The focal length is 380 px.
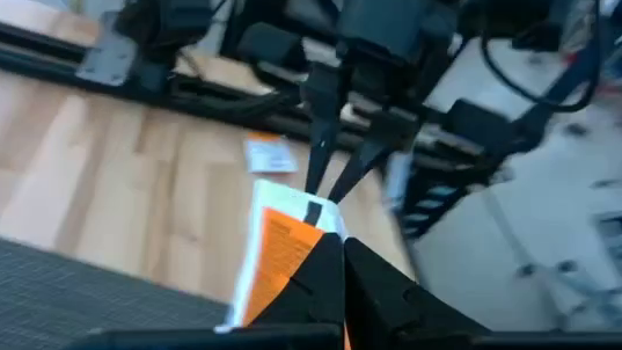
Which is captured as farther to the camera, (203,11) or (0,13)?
(0,13)

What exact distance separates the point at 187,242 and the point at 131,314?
0.091 metres

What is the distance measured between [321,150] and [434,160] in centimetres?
48.1

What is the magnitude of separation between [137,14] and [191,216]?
0.798 ft

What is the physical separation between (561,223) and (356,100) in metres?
2.949

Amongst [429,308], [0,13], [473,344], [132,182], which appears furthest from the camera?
[0,13]

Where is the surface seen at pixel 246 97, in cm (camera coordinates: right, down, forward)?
(-9.7, -11.5, 56.6)

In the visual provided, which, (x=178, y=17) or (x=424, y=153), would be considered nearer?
(x=178, y=17)

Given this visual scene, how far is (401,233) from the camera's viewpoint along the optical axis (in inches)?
21.14

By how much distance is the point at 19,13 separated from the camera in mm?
522

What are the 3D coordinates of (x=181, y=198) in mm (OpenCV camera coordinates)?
(-148, 27, 426)

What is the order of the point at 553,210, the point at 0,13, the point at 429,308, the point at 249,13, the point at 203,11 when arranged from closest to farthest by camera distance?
the point at 429,308 < the point at 203,11 < the point at 0,13 < the point at 249,13 < the point at 553,210

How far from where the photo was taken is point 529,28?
9.42 inches

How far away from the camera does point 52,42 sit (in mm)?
488

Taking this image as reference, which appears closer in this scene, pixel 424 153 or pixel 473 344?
pixel 473 344

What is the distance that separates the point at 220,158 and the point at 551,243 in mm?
2566

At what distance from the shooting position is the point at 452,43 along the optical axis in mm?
216

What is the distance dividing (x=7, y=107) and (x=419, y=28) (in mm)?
451

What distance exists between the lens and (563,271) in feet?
7.286

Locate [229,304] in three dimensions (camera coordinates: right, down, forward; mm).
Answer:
(-79, 126, 360)

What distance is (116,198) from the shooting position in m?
0.392

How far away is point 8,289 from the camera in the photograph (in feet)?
0.965

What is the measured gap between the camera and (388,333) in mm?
63
